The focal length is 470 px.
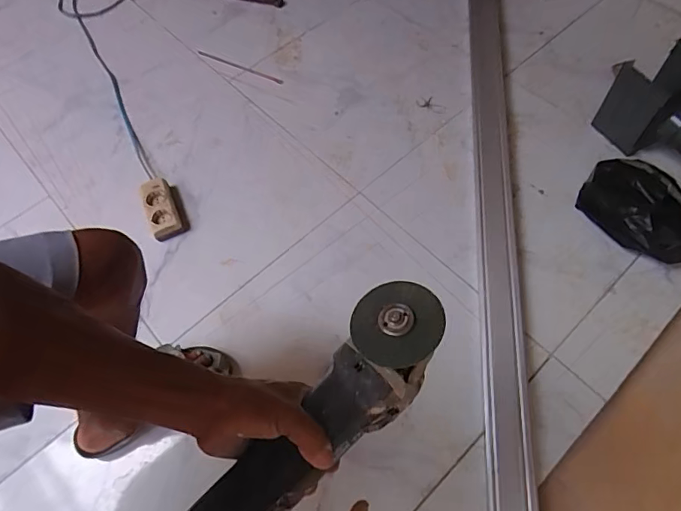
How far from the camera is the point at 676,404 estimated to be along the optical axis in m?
0.771

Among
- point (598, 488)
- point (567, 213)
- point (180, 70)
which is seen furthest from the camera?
point (180, 70)

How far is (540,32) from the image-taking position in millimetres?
1104

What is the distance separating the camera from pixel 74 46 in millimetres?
1263

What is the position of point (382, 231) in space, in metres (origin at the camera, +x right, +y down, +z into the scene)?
(0.088, -0.050, 0.980)

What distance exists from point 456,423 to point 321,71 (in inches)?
34.04

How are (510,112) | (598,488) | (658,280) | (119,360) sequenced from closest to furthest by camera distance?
(119,360)
(598,488)
(658,280)
(510,112)

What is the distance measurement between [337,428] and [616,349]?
61.8cm

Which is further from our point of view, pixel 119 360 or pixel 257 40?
pixel 257 40

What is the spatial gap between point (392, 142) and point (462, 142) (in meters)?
0.162

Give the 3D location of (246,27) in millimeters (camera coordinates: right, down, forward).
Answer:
(-252, -617, 1273)

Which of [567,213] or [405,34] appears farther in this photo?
[405,34]

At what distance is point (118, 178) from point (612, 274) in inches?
40.36

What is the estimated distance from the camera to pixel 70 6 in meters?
1.327

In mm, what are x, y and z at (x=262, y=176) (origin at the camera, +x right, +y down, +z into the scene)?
(-173, -176, 1059)

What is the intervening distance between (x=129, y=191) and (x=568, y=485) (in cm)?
98.6

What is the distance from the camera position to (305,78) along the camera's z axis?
1188 mm

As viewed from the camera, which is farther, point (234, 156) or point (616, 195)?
point (234, 156)

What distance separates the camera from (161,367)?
38.1cm

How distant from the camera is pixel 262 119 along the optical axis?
1.142 metres

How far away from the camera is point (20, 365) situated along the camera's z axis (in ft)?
1.143

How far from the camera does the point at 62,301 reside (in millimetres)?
370

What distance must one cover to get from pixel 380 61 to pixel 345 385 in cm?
106.7
